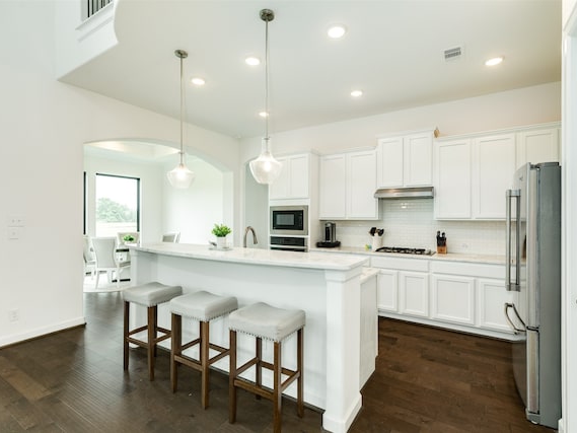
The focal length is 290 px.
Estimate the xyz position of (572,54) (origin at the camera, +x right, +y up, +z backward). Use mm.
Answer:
(1543, 880, -1499)

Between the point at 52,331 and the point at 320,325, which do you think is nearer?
the point at 320,325

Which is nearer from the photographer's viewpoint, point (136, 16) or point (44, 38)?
point (136, 16)

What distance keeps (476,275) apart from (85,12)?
17.4 ft

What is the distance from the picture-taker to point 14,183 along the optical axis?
3297 mm

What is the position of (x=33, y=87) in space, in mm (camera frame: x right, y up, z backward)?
(-2863, 1453, -3417)

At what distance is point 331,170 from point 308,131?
3.40ft

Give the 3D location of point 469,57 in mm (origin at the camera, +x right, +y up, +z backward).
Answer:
(1788, 1573, -2781)

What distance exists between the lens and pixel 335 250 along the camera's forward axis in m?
4.20

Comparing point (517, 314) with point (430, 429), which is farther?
point (517, 314)

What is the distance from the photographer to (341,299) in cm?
181

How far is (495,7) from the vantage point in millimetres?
2106

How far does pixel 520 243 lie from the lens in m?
2.05

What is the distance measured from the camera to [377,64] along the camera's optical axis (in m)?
2.96

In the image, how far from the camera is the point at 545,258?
1.81 metres

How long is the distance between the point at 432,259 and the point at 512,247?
119 cm

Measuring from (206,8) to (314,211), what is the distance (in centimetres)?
302

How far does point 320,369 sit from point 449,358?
1.51 meters

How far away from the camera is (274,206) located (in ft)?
16.5

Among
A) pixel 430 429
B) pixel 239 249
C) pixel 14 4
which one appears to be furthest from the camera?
pixel 14 4

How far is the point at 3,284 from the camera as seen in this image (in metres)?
3.23

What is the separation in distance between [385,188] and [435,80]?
144 centimetres

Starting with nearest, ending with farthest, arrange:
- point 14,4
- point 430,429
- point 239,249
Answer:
point 430,429 → point 239,249 → point 14,4
